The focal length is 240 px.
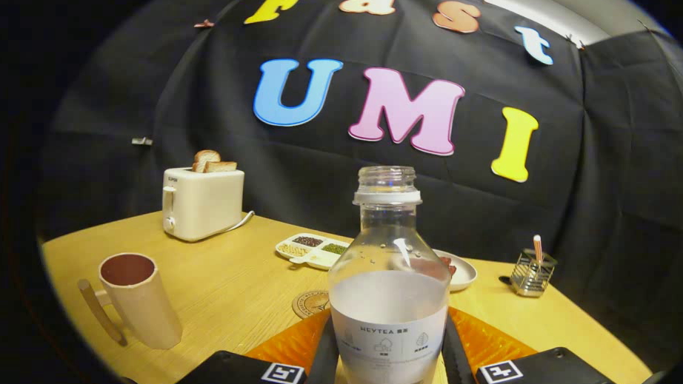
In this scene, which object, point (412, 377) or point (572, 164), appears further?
point (572, 164)

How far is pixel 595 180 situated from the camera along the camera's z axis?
524 millimetres

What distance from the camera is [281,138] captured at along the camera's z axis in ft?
2.686

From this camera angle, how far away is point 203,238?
498 mm

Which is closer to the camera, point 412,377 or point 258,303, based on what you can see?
point 412,377

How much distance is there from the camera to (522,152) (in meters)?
0.668

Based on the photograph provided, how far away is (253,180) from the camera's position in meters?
0.845

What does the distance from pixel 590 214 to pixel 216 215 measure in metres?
1.194

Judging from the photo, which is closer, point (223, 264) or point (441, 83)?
point (223, 264)

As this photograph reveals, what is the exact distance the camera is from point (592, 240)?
486 millimetres

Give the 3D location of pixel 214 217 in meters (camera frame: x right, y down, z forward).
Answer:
(-0.314, 0.064, 0.533)

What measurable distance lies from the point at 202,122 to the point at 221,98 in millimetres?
138

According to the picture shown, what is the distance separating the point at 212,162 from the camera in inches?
21.42

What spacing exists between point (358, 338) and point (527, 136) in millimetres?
917

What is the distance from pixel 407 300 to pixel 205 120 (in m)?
1.086

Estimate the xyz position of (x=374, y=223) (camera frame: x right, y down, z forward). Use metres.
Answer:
(0.014, 0.016, 0.107)

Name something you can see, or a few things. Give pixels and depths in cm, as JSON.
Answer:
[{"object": "bottle", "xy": [389, 303], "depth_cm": 8.8}, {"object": "plate", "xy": [462, 270], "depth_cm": 45.9}, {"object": "holder", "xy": [532, 272], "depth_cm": 35.8}, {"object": "tray", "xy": [312, 250], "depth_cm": 48.2}, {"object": "coaster", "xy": [309, 302], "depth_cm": 29.5}]

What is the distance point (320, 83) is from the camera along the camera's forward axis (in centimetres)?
78.5
